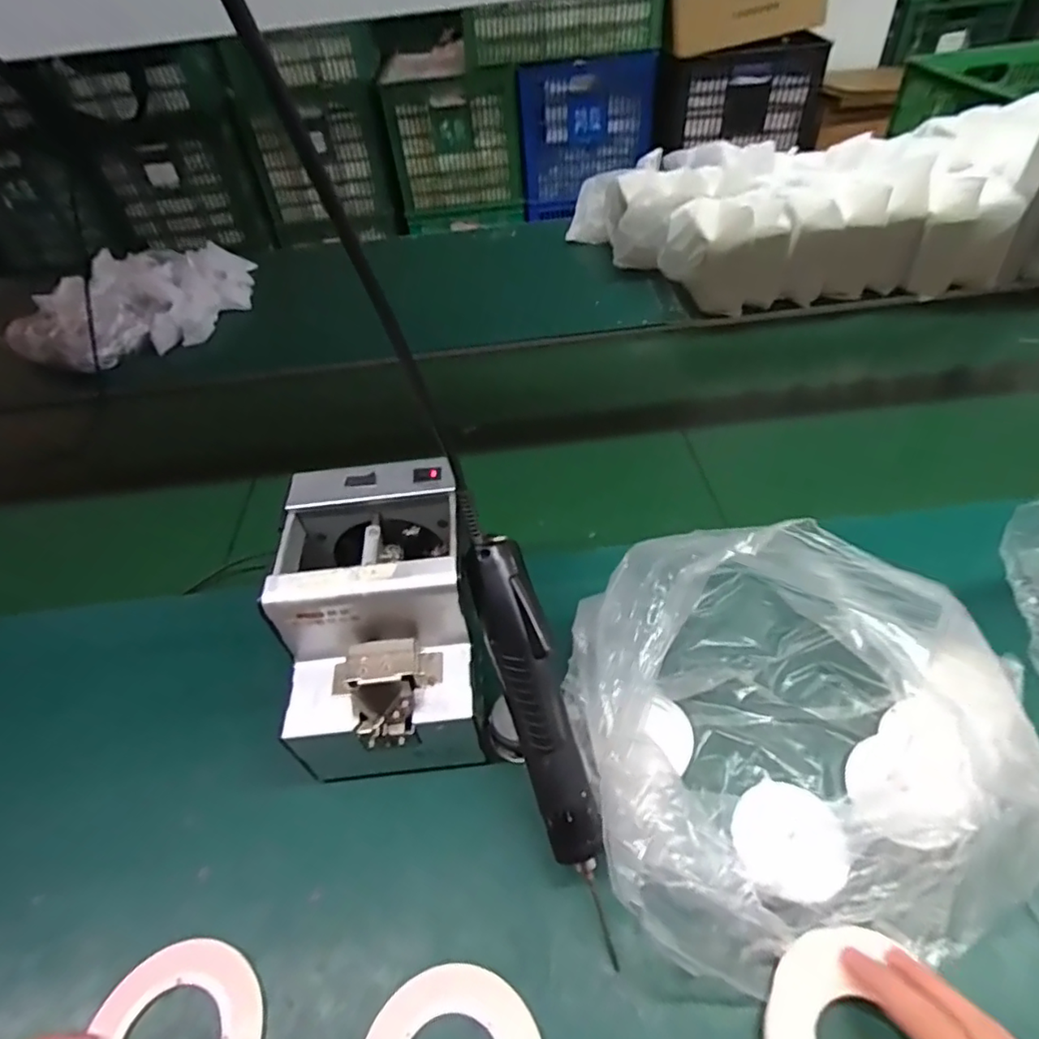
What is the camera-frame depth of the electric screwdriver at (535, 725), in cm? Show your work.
Opposite edges: (486, 536), (617, 970)
Real size across the view ~ 28.2 cm
Size in the image = sqrt((617 - 486)**2 + (970 - 536)**2) = 453 px
Focal length ~ 590 px
Distance from the camera = focal length * real size / size in the image = 590 * 28.2 / 453 = 36.7 cm
